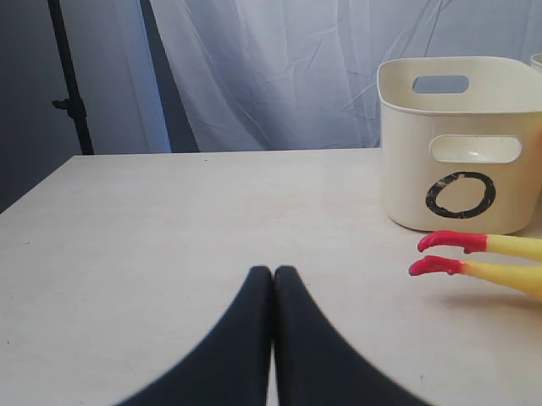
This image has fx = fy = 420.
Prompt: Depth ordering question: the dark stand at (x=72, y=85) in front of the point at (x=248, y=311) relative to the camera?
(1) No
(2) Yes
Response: (1) No

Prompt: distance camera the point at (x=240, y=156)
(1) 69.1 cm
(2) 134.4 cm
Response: (1) 69.1 cm

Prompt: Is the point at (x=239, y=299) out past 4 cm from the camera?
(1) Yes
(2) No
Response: (1) Yes

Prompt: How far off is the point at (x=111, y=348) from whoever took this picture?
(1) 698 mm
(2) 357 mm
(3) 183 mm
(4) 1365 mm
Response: (2) 357 mm

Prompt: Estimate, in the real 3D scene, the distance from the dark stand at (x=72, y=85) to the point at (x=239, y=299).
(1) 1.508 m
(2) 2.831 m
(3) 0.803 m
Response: (3) 0.803 m

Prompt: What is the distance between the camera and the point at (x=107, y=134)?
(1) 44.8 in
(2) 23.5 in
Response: (1) 44.8 in

